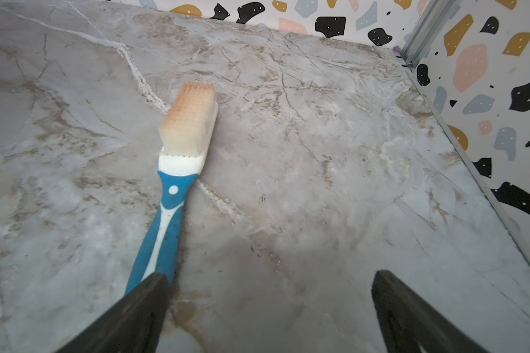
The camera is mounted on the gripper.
The gap from the gripper tips to the brush at 187,127 is around 11.9 centimetres.
